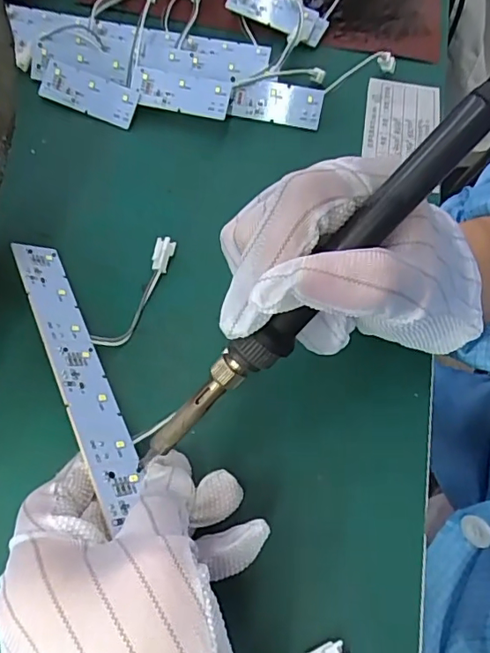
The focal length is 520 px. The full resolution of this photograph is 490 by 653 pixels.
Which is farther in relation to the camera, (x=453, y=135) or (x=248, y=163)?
(x=248, y=163)

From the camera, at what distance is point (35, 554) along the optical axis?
0.17m

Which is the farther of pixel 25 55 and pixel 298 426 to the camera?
pixel 25 55

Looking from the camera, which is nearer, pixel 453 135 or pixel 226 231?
pixel 453 135

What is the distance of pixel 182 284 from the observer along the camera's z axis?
292 mm

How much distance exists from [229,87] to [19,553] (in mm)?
286

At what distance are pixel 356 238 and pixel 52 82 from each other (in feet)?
0.88

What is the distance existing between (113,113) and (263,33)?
0.14 meters

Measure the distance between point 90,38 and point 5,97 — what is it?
5.49 inches

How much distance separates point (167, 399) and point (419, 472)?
0.414ft

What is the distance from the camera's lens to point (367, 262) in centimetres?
16.8

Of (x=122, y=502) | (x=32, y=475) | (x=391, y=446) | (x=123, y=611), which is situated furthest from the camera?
(x=391, y=446)

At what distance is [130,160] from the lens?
33.2 centimetres

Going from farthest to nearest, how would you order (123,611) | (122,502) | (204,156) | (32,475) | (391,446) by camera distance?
1. (204,156)
2. (391,446)
3. (32,475)
4. (122,502)
5. (123,611)

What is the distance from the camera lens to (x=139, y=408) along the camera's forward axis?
0.25 meters

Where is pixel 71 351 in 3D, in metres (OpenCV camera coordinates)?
(-0.082, 0.012, 0.245)

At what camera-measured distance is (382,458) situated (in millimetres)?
252

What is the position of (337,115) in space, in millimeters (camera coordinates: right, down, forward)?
(64, -145, 359)

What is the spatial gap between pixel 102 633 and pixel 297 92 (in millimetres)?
316

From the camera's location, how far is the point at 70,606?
152 mm

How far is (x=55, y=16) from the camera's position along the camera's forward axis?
36.9 cm

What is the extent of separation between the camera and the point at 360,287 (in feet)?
0.55

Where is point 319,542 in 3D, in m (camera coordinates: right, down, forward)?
(0.033, 0.095, 0.229)
